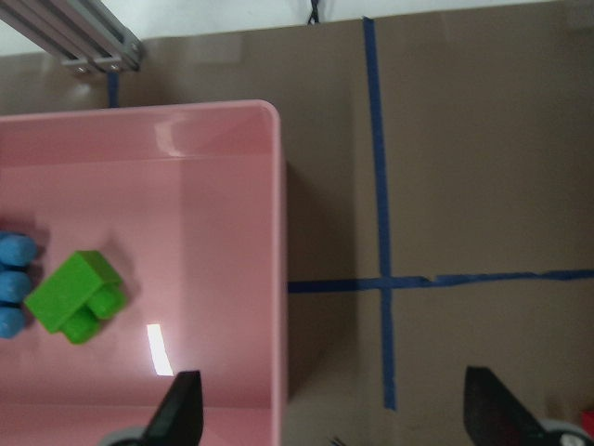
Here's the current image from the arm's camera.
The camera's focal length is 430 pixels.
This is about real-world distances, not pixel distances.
Q1. How far does the spot at (359, 272) sit from the spot at (369, 340)? Tell me briefly.
A1. Estimated: 5.7 cm.

Q2. What is the distance between the spot at (380, 21) and the spot at (244, 295), measured point to point? Tell me briefly.
A2. Estimated: 27.0 cm.

Q3. Tell me how far into the scene the spot at (244, 295) sits, measured from the camera. Tell me briefly.
A3. It's roughly 37.4 cm from the lens.

Q4. How long would a straight line from the spot at (393, 351) to the spot at (347, 240) be? Tell me briefly.
A4. Straight line: 10.0 cm.

Q5. What's the distance from my viewpoint to the spot at (347, 240)? Tell me briefly.
A5. It's 37.0 cm away.

Q6. Looking at this photo, what's the depth of the spot at (380, 21)? Tell me briefly.
A6. Approximately 38.4 cm.

Q7. Please report the distance between the lens and the spot at (540, 102). Tell me briefly.
A7. That's 36.3 cm.

Q8. How far does the camera sit from the spot at (393, 351)? Tell me briefly.
A8. 35.9 cm, roughly.

